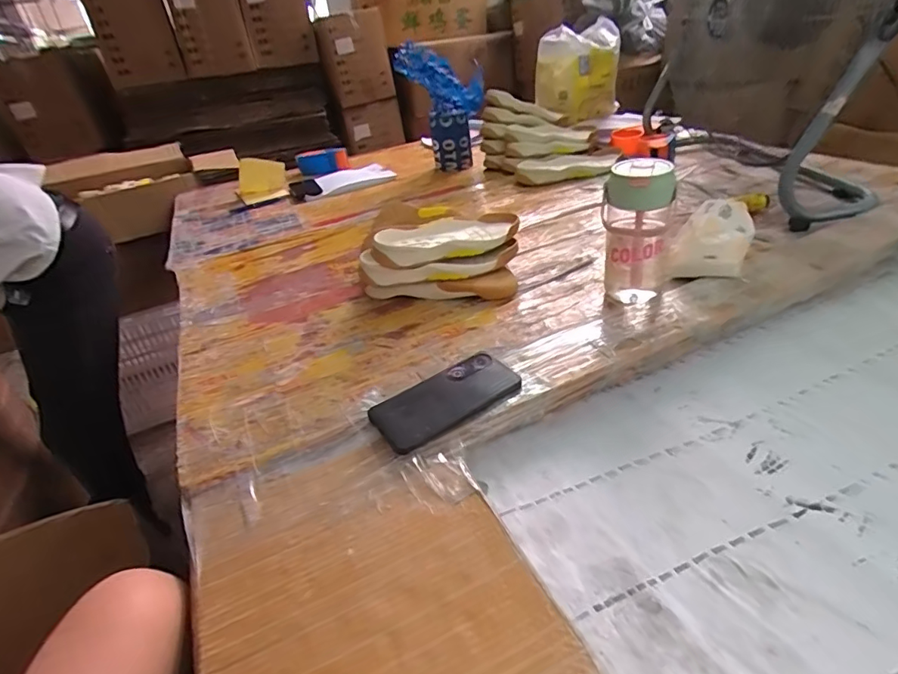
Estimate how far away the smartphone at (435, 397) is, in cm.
57.9
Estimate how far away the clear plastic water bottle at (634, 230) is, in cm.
70.2
